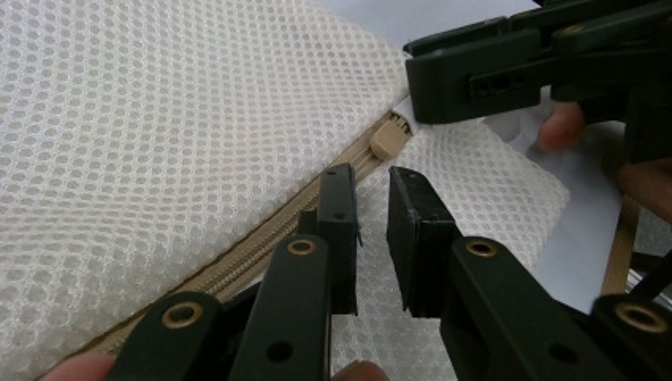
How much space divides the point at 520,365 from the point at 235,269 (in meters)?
0.071

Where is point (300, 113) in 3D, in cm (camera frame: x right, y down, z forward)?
(-1.3, -2.7, 12.2)

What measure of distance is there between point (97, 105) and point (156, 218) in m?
0.042

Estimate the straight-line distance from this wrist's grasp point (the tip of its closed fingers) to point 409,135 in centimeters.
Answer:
3.1

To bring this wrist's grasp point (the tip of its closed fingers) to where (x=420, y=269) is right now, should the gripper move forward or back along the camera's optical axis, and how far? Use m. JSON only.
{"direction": "back", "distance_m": 0.039}

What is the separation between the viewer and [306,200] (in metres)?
0.103

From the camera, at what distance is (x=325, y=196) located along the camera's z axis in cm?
8.2

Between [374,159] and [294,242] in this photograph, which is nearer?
[294,242]

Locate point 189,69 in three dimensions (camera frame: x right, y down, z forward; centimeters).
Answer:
(-4.9, -4.1, 11.4)

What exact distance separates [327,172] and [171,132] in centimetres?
5.0

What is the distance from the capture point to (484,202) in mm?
116

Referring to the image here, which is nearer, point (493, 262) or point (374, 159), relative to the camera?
point (493, 262)

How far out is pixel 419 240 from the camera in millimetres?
71

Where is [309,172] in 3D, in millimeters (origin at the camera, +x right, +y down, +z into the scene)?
(-8, -6, 103)

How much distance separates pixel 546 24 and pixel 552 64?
0.024 m

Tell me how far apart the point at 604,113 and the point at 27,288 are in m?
0.189

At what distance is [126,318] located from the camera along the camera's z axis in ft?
0.257

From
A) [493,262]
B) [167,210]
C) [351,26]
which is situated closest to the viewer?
[493,262]

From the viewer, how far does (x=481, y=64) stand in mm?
112

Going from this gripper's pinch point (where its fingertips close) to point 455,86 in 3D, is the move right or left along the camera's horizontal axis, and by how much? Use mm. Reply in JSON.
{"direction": "right", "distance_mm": 30}

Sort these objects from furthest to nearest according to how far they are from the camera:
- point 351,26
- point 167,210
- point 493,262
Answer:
point 351,26 → point 167,210 → point 493,262

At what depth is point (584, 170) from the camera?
16.5 cm

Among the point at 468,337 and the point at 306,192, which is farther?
the point at 306,192

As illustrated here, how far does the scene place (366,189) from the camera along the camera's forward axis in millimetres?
106

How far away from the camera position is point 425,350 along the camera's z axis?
9.1 centimetres

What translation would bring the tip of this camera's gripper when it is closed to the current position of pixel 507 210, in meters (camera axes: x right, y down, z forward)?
(0.048, 0.005, 0.005)
